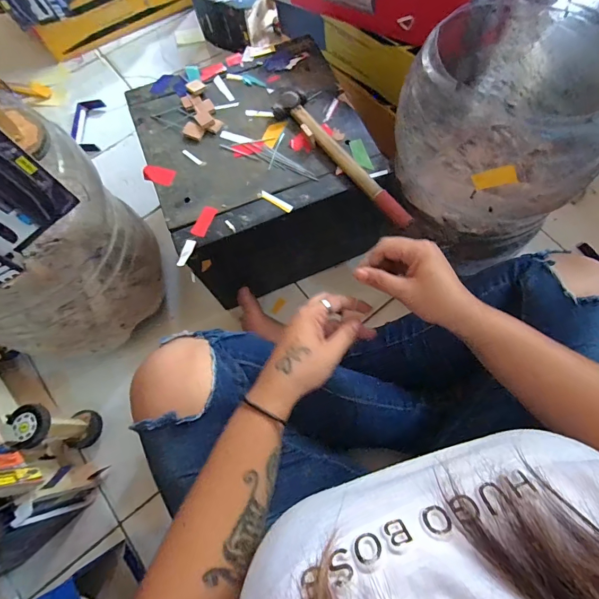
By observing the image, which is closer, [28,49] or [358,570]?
[358,570]

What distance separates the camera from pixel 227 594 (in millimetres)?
294

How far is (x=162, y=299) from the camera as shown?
636 millimetres

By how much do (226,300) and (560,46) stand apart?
1.833ft

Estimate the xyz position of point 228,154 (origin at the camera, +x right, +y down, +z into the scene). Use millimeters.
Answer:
(-87, -187, 497)

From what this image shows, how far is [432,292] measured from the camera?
1.119 ft

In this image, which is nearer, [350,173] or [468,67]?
[350,173]

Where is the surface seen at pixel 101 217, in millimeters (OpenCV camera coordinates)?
(-230, -98, 474)

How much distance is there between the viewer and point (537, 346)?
32.6 cm

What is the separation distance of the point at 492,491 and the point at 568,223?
2.019ft

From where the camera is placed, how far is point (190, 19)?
0.85 metres

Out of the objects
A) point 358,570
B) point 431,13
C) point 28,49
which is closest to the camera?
point 358,570

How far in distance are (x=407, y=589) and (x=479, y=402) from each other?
0.994 ft

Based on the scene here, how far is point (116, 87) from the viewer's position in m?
0.81

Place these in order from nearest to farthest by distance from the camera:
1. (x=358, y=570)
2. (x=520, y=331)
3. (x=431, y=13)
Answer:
(x=358, y=570)
(x=520, y=331)
(x=431, y=13)

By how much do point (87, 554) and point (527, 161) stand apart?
0.69 metres

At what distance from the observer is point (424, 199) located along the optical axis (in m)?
0.47

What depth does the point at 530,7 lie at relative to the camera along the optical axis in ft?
1.37

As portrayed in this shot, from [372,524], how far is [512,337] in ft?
0.67

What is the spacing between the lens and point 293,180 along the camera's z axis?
47.4 cm

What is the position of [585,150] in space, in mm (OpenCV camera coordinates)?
(273, -142, 336)

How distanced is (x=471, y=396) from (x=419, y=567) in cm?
29.6

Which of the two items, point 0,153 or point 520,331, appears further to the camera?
point 520,331
